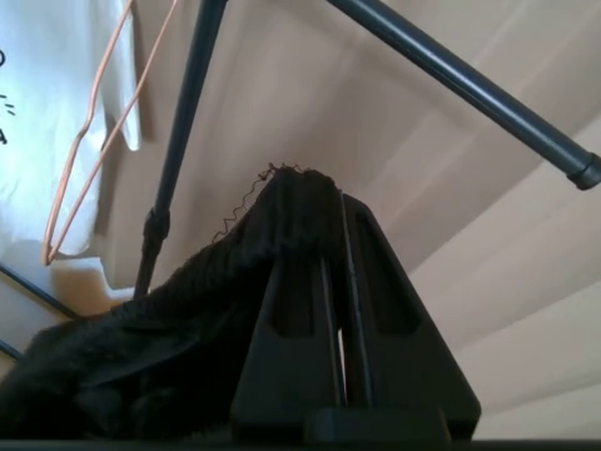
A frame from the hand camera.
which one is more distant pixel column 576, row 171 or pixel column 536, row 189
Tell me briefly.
My answer is pixel column 536, row 189.
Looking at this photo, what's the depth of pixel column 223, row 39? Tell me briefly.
Estimated at 57.3 centimetres.
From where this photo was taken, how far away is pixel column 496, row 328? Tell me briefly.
It's about 69.7 centimetres away.
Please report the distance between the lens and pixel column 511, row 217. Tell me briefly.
Close to 55.4 centimetres.
